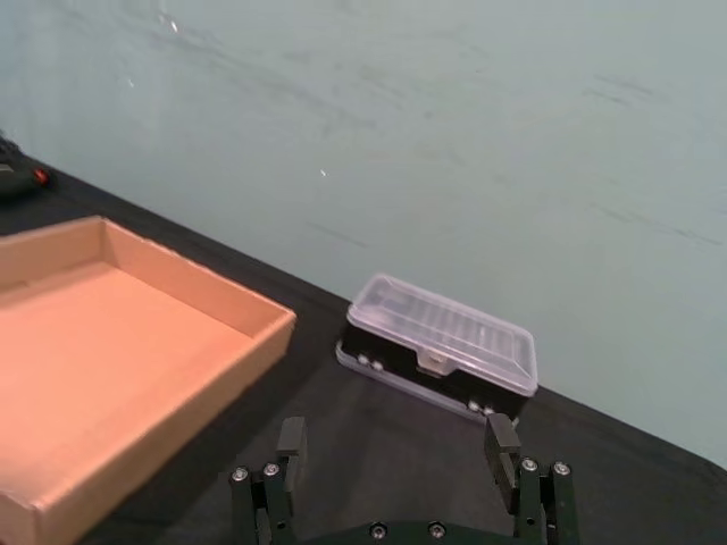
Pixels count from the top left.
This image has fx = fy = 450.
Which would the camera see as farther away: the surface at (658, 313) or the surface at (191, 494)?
The farther one is the surface at (658, 313).
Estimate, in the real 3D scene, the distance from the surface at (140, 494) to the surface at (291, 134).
Roughly 23.4 in in a straight line.
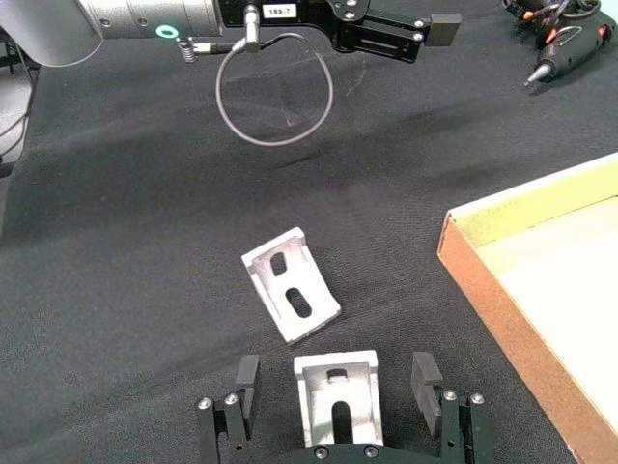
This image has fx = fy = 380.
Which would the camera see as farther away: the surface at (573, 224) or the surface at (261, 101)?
The farther one is the surface at (261, 101).
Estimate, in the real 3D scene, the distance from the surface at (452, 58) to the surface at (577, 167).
Roughly 8.1 in in a straight line.
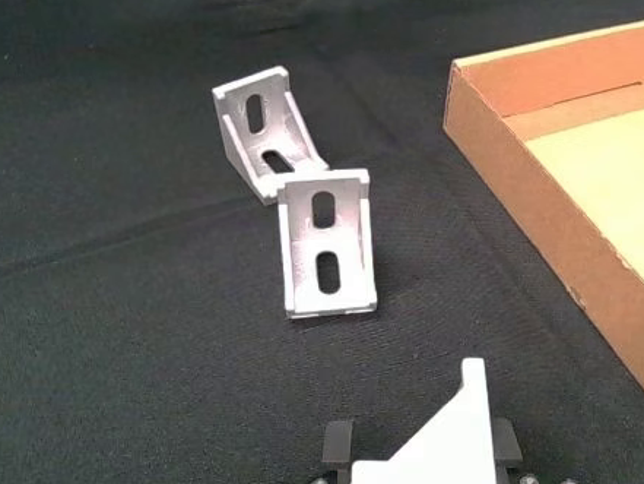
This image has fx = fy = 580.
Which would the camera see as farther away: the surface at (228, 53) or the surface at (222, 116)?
The farther one is the surface at (228, 53).
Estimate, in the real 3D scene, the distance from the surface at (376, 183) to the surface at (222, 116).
Roughly 3.0 in in a straight line.
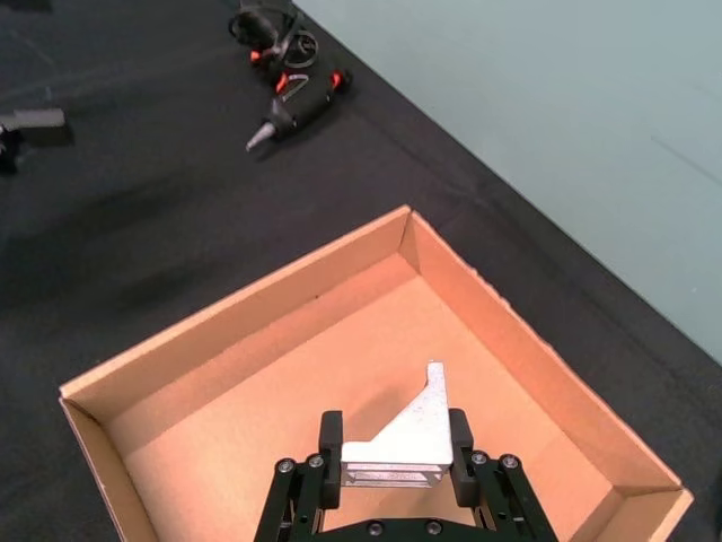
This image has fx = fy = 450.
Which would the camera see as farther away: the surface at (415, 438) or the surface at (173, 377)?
The farther one is the surface at (173, 377).
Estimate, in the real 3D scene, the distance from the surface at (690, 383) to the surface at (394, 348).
Roughly 7.5 in in a straight line.
